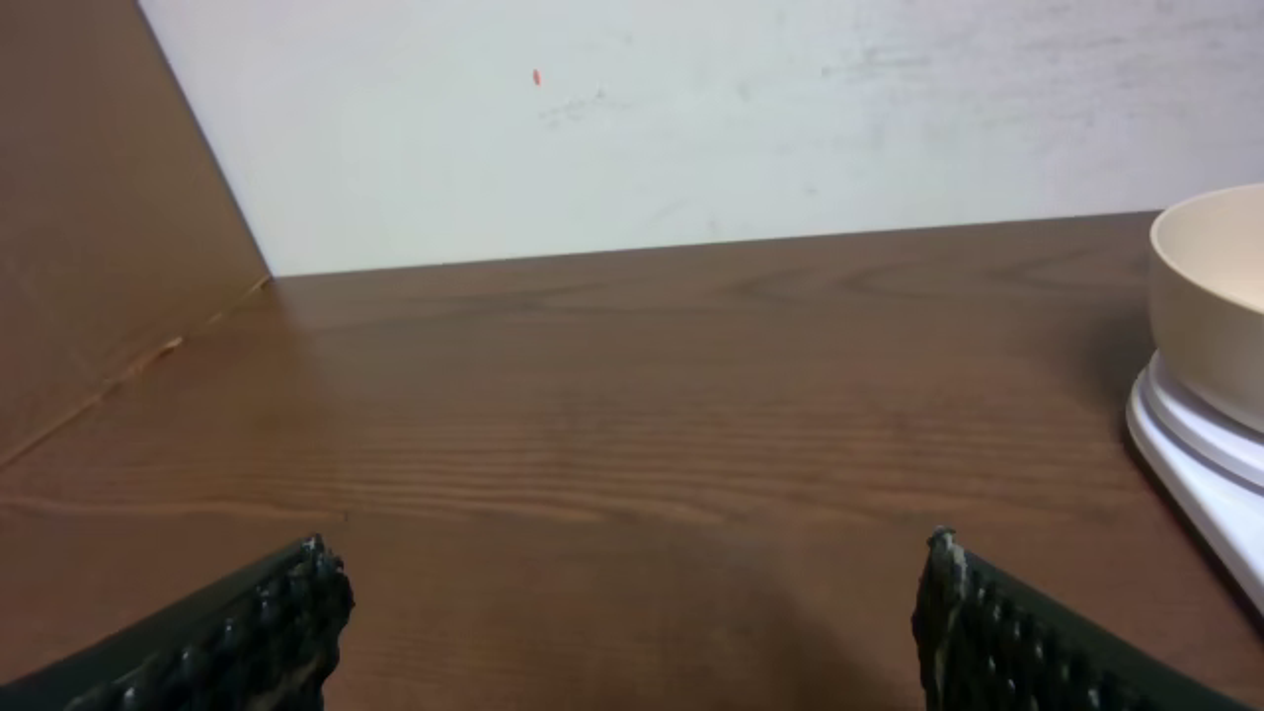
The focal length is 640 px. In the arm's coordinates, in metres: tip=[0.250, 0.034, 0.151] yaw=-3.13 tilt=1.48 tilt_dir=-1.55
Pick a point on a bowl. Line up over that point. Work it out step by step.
Bowl: at (1209, 230)
Going straight down, the gripper lands: below the picture
Gap right in the picture ≈ 0.275 m
Gap up in the picture ≈ 0.238 m
Picture right, in the arm's axes = (cos(yaw), sin(yaw)) = (cos(-3.13), sin(-3.13)) = (-1.000, -0.012)
Picture up, in the arm's axes = (-sin(yaw), cos(yaw)) = (0.012, -1.000)
Move = gap right × picture right + gap up × picture up = 0.275 × (-1.000, -0.012) + 0.238 × (0.012, -1.000) = (-0.272, -0.241) m
Target = tip + move = (0.250, 0.034) + (-0.272, -0.241) = (-0.022, -0.207) m
Distance to move = √((-0.272)² + (-0.241)²) = 0.363 m
Already lined up (within 0.02 m)? 0.363 ≥ 0.02, so no
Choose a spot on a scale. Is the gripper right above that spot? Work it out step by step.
Scale: at (1199, 447)
Going straight down, the gripper lands: below the picture
Gap right in the picture ≈ 0.224 m
Gap up in the picture ≈ 0.147 m
Picture right, in the arm's axes = (cos(yaw), sin(yaw)) = (cos(-3.13), sin(-3.13)) = (-1.000, -0.012)
Picture up, in the arm's axes = (-sin(yaw), cos(yaw)) = (0.012, -1.000)
Move = gap right × picture right + gap up × picture up = 0.224 × (-1.000, -0.012) + 0.147 × (0.012, -1.000) = (-0.222, -0.150) m
Target = tip + move = (0.250, 0.034) + (-0.222, -0.150) = (0.028, -0.116) m
Distance to move = √((-0.222)² + (-0.150)²) = 0.268 m
Lined up (within 0.02 m)? 0.268 ≥ 0.02, so no
